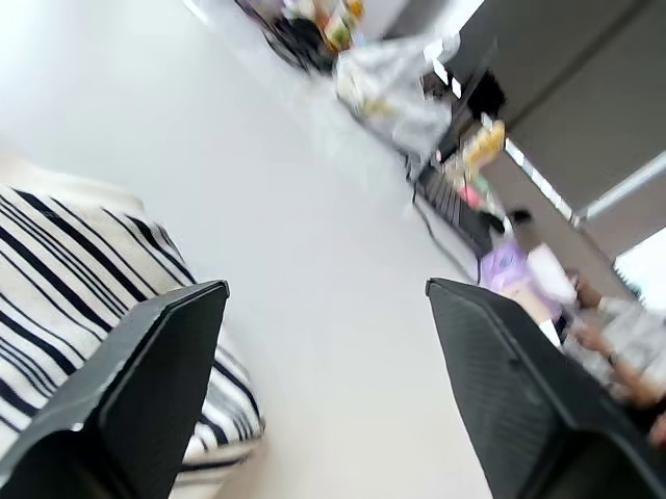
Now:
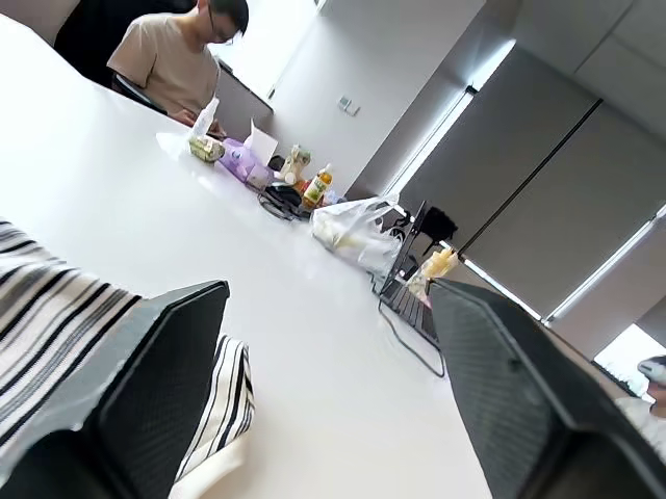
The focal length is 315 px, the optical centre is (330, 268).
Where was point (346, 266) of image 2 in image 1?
[376, 141]
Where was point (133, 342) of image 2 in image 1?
on the gripper
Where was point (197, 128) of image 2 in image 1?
out of view
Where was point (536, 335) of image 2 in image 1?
on the gripper
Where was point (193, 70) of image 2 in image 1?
out of view
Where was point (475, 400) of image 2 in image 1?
on the gripper
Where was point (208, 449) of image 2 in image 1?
hidden
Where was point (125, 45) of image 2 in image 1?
out of view
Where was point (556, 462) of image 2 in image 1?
on the gripper
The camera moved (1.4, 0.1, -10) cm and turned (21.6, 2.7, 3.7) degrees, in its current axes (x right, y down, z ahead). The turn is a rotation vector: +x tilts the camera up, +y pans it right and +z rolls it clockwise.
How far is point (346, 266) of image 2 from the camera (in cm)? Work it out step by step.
Same point in image 1: (376, 141)
Lens distortion: small
With the camera's turn undone = (376, 141) rotated by (-21.6, -2.7, -3.7) degrees = (354, 264)
Shift in x = 354 - 346 = 8 px, too small to triangulate
Depth ≈ 79.9 cm
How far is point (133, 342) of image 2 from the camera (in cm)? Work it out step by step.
Same point in image 1: it moves with the camera, so can't triangulate
Depth ≈ 6.3 cm
